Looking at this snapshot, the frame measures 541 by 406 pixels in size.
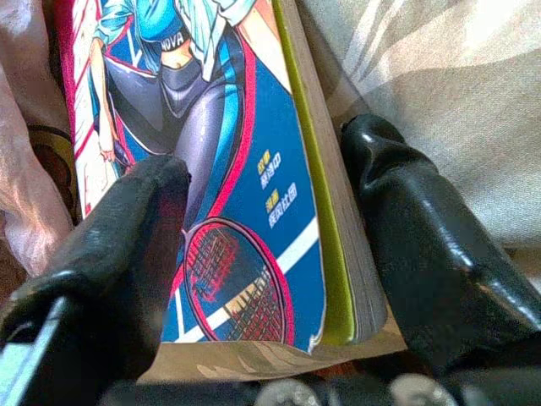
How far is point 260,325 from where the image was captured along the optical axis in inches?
4.01

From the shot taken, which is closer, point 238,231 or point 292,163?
point 292,163

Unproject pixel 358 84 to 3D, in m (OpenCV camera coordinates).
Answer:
(0.027, -0.034, 0.099)

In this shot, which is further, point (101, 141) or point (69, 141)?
point (69, 141)

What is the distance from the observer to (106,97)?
0.164 m

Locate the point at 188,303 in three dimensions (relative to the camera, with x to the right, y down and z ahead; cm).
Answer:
(-3.0, 3.9, 12.7)

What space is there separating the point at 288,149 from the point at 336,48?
38 millimetres

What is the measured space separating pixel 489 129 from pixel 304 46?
0.169 ft

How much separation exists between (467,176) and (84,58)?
188 mm

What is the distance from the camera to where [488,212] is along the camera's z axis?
7.7 centimetres

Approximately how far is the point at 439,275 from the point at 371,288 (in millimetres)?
21

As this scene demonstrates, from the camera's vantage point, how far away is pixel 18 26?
184 millimetres

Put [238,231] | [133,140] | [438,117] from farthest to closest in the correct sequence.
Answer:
[133,140] → [238,231] → [438,117]

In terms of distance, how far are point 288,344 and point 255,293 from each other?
1.9 centimetres

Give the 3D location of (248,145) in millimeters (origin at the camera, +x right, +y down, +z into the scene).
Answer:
(-6, -16, 99)

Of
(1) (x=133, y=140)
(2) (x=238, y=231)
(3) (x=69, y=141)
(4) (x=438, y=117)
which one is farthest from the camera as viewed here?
(3) (x=69, y=141)

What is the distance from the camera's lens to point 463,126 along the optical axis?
0.263ft

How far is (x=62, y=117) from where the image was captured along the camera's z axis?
0.684 ft

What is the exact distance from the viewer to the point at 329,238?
0.265 feet

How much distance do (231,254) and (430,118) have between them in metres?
0.071

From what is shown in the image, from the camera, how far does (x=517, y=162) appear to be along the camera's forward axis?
73mm

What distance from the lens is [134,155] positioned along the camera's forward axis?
5.63 inches

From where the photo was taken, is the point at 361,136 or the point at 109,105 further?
the point at 109,105
